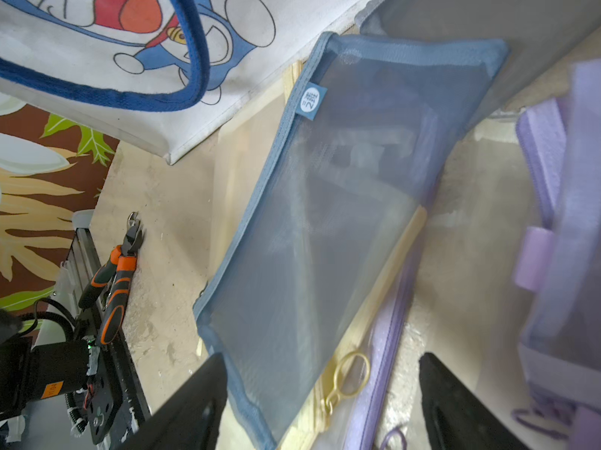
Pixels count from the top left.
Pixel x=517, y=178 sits 119 millimeters from the camera.
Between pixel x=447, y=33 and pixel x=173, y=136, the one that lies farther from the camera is pixel x=173, y=136.
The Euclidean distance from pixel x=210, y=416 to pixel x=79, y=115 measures 312 millimeters.
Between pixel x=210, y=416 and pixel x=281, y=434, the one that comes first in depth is pixel x=210, y=416.
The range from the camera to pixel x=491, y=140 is 128 millimeters.
